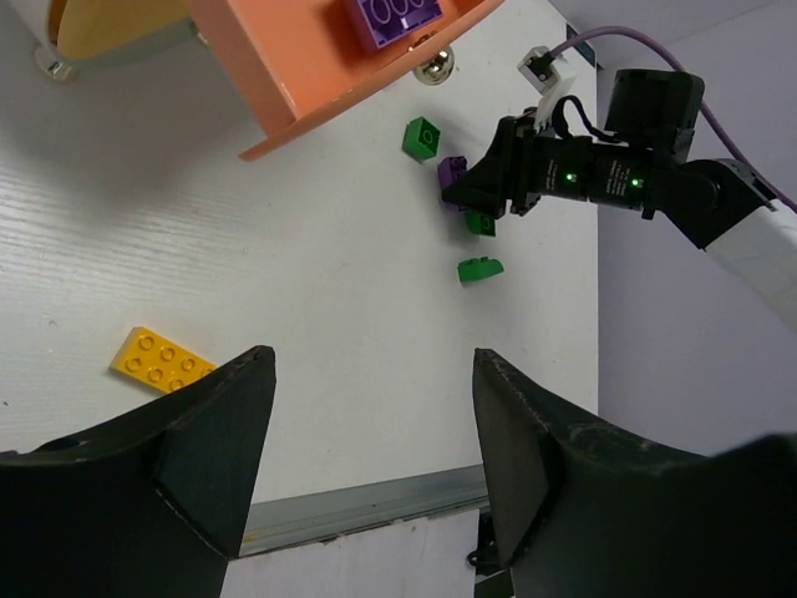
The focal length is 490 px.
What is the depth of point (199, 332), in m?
0.369
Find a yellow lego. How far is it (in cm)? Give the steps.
Pixel: (147, 358)
Endpoints: (152, 387), (174, 343)
Size in pixels = sqrt((174 - 152)^2 + (387 - 343)^2) = 49 px
Real size: about 3.2 cm
Depth = focal length * real size / size in pixels = 490 * 3.2 / 49 = 32.0 cm
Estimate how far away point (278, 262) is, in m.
0.417
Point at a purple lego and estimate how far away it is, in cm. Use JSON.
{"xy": [382, 21], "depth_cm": 24.7}
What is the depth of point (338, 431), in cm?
45.2
